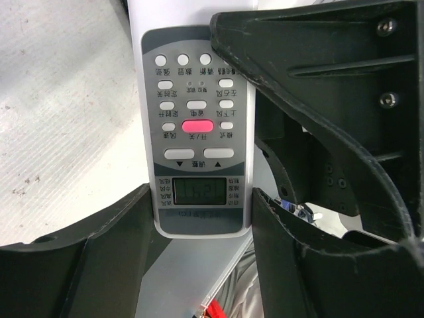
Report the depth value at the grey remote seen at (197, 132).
~12.1 cm
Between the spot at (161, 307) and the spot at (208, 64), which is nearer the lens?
the spot at (208, 64)
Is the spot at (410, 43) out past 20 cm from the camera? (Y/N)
N
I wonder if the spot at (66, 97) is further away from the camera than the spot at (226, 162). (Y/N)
Y
